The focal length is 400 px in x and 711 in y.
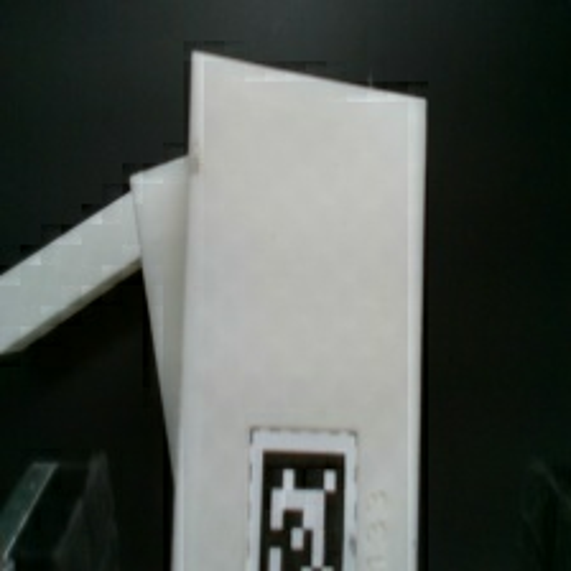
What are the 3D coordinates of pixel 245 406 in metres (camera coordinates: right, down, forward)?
(-0.010, 0.016, 0.089)

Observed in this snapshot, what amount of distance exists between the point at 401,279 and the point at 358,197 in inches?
0.57

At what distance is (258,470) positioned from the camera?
0.089 meters

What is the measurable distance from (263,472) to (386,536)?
1.15 inches

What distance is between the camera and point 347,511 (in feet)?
0.301

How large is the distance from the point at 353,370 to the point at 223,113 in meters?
0.043

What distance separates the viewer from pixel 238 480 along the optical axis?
8.9cm

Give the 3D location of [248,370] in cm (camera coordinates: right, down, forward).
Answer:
(-0.9, 1.1, 8.9)

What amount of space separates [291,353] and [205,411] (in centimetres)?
2.0

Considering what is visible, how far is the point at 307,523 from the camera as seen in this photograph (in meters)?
0.091

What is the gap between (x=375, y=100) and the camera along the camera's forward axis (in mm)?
93

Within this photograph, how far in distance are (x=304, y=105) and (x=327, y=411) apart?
0.039 m

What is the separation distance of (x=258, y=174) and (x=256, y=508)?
1.64 inches

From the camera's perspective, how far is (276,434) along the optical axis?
90mm

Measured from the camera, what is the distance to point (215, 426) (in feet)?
0.289

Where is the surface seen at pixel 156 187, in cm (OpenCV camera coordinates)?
(-3.9, -1.5, 11.8)

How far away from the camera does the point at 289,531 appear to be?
9.0 cm

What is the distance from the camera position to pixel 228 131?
0.088 m
